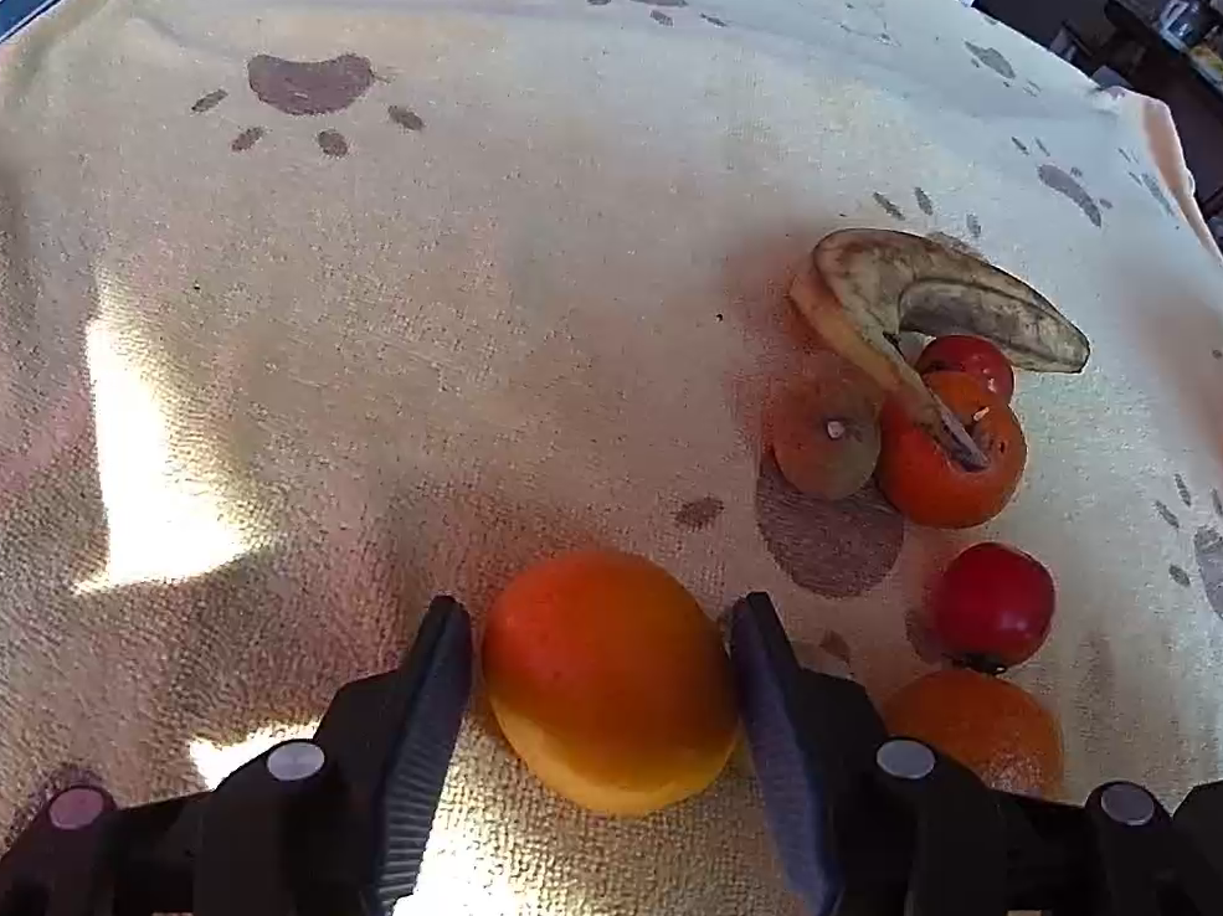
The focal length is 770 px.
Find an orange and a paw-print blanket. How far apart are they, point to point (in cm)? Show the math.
Orange: pixel (604, 662), depth ≈ 10.6 cm
Paw-print blanket: pixel (355, 258), depth ≈ 17.6 cm
Gap across the image ≈ 9.5 cm
Depth gap = 17.6 - 10.6 = 7.0 cm
Distance = √(gap across the image² + depth gap²) = √(9.5² + 7.0²) = 11.8 cm
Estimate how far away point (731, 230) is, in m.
0.23
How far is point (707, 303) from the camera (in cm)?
20.3
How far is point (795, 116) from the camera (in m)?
0.27
